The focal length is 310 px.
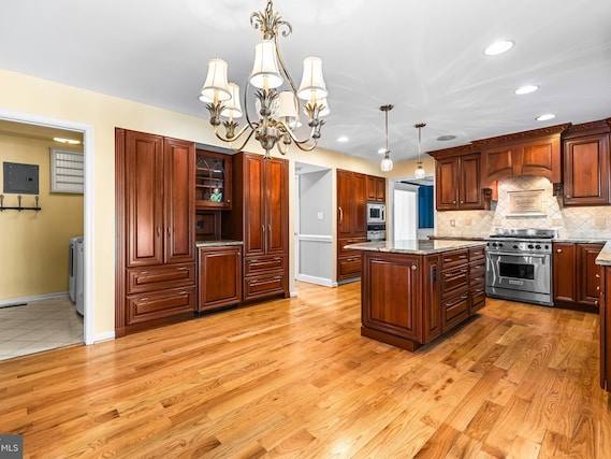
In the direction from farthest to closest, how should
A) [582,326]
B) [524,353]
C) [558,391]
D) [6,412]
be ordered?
1. [582,326]
2. [524,353]
3. [558,391]
4. [6,412]

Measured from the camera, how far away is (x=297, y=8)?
73.6 inches

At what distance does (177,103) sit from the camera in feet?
10.9

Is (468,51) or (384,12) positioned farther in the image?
(468,51)

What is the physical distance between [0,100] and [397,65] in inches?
129

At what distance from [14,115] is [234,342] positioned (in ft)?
8.99

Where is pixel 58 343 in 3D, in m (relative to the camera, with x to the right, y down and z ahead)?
(-2.36, 1.09, 2.89)

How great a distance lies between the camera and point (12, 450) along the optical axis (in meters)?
1.52

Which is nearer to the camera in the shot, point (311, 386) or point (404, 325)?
point (311, 386)

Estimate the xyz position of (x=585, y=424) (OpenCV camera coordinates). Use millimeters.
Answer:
(1569, 1092, 1835)

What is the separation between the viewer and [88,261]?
2.96m

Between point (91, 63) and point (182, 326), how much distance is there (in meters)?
2.63

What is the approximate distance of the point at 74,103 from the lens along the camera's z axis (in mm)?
2841

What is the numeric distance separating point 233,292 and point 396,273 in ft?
7.08

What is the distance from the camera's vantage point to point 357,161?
6.21m

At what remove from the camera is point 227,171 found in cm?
444

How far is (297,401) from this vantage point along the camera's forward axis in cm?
202

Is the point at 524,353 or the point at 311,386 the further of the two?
the point at 524,353

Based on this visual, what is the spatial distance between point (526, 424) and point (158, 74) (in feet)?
11.9

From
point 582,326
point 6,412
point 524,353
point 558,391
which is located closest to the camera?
point 6,412

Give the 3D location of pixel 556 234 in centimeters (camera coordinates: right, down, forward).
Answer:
(363, 8, 472)

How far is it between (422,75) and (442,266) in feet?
5.61

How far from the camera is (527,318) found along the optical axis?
3.86m
